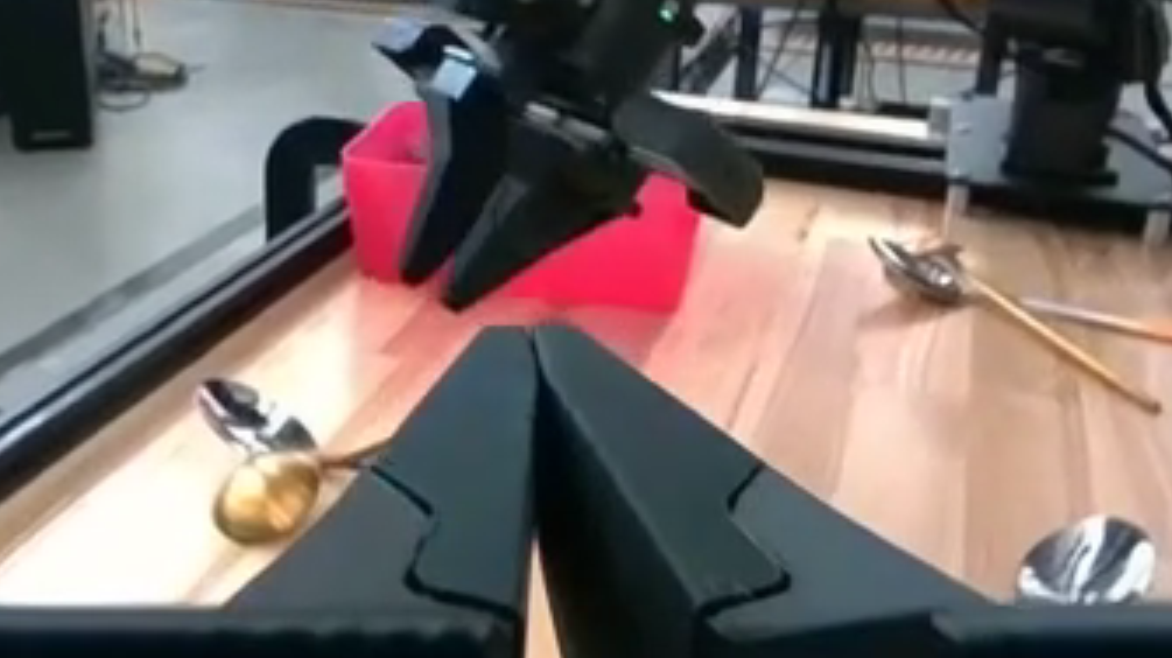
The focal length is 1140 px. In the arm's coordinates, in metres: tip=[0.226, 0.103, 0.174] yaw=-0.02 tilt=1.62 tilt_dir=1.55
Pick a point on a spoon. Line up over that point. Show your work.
Spoon: at (1093, 568)
Spot straight below the gripper: below the image
Error right in the image: about 0.199 m
Error up in the image: about 0.210 m
Image right, in the arm's axes = (cos(yaw), sin(yaw)) = (cos(-0.02), sin(-0.02)) = (1.000, -0.020)
Image up, in the arm's axes = (-sin(yaw), cos(yaw)) = (0.020, 1.000)
Move = error right * image right + error up * image up = 0.199 * (1.000, -0.020) + 0.210 * (0.020, 1.000) = (0.203, 0.206) m
Goal = tip + move = (0.226, 0.103) + (0.203, 0.206) = (0.429, 0.309) m
Length of the move = sqrt(0.203^2 + 0.206^2) = 0.289 m
Already lined up (within 0.02 m)? 0.289 >= 0.02, so no
